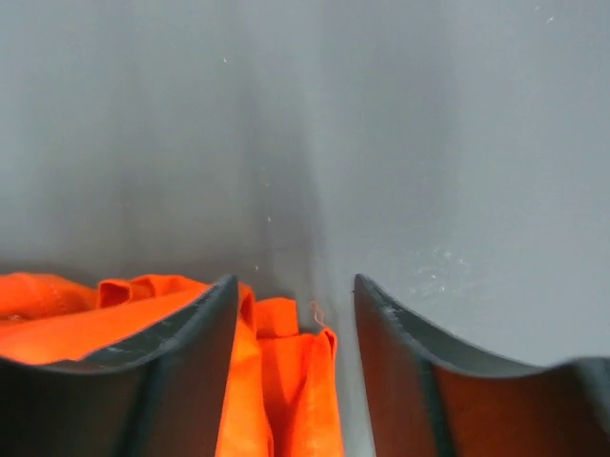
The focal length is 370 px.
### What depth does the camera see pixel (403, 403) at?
roughly 3.2 inches

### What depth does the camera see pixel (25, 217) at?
roughly 8.2 inches

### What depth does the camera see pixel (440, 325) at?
roughly 7.9 inches

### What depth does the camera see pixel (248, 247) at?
roughly 8.0 inches

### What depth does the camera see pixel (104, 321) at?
roughly 6.3 inches

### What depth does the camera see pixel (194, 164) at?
roughly 7.9 inches

